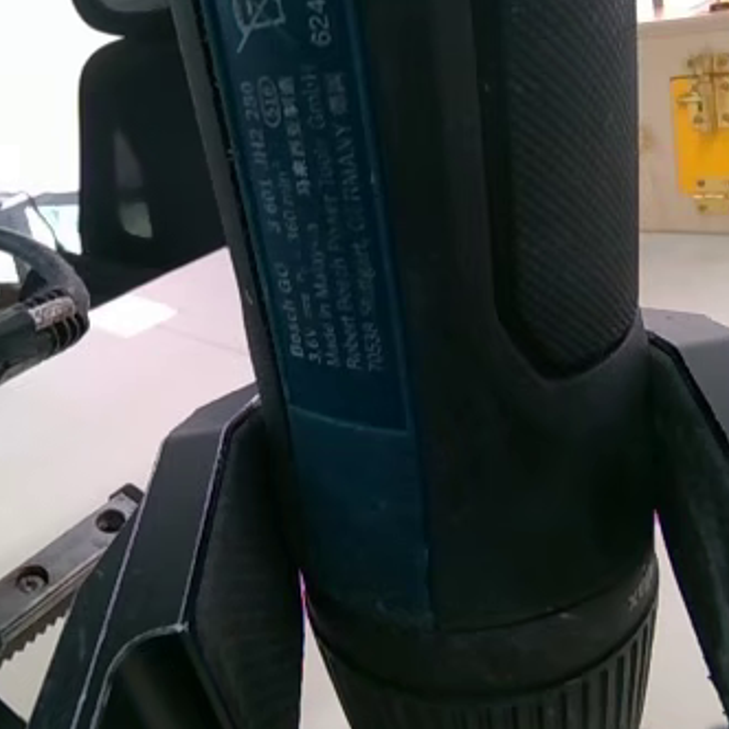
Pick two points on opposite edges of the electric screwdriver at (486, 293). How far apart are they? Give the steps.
Physical size ≈ 3.3 cm
Edge pixels: (245, 302), (636, 288)
Size in pixels = √((636 - 245)² + (302 - 288)²) = 391 px
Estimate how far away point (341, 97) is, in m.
0.060
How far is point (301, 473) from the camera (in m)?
0.077
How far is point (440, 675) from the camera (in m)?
0.080
